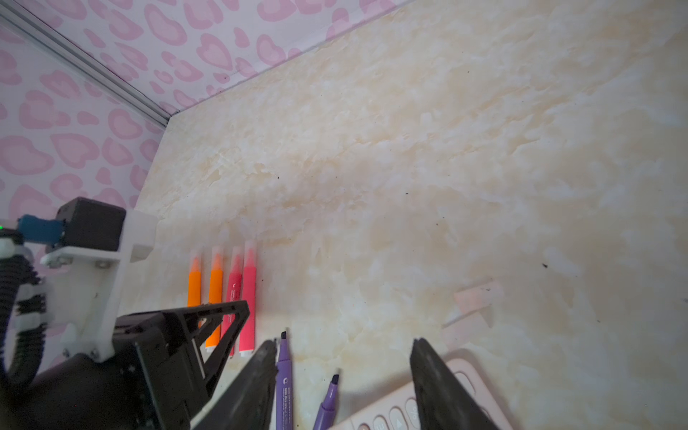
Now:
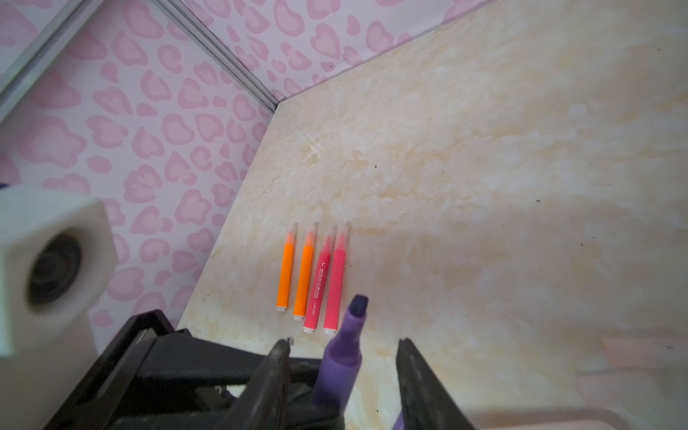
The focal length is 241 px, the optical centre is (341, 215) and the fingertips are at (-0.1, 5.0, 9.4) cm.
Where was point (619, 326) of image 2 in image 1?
[464, 281]
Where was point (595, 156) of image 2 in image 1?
[439, 153]
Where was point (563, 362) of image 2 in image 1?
[433, 320]
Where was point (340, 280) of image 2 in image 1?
[253, 297]
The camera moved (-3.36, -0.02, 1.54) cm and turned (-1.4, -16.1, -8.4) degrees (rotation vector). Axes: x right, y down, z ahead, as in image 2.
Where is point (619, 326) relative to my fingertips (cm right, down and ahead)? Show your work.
Same point in image 1: (464, 281)
Lens distortion: small
With the camera's turn undone = (464, 281) rotated by (1.4, 16.1, 8.4) degrees = (551, 314)
Parallax in x = 551 - 619 = -68 px
Pixels from centre = 551 - 341 = 210 px
Depth = (focal length * move right - pixels from centre * move ahead) / parallax = (241 * (-3.36) - 210 * 1.54) / (-68) = (-809.76 - 323.4) / (-68) = -1133.16 / (-68) = 16.7 cm
Right of the camera ~ 19.3 cm
Down from the camera ~ 7.1 cm
From the fingertips = (right, down, depth) - fingertips = (19.3, 7.1, 16.7) - (-0.1, 5.0, 9.4) = (19.4, 2.1, 7.3) cm
Is that point where the fingertips would close? no
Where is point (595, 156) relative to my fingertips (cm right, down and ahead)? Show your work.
Same point in image 1: (439, 153)
Lens distortion: small
With the camera's turn undone = (439, 153) rotated by (1.4, 16.1, 8.4) degrees = (543, 158)
Parallax in x = 543 - 595 = -52 px
Pixels from centre = 543 - 341 = 202 px
Depth = (focal length * move right - pixels from centre * move ahead) / parallax = (241 * (-3.36) - 202 * 1.54) / (-52) = (-809.76 - 311.08) / (-52) = -1120.84 / (-52) = 21.6 cm
Right of the camera ~ 22.7 cm
Down from the camera ~ -5.0 cm
From the fingertips = (right, down, depth) - fingertips = (22.7, -5.0, 21.6) - (-0.1, 5.0, 9.4) = (22.8, -10.0, 12.2) cm
Is that point where the fingertips would close? no
